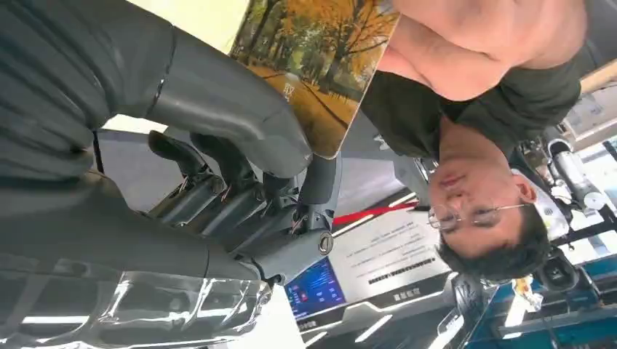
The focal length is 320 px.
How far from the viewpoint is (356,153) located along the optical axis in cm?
393.6

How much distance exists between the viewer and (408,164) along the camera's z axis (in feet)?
11.736
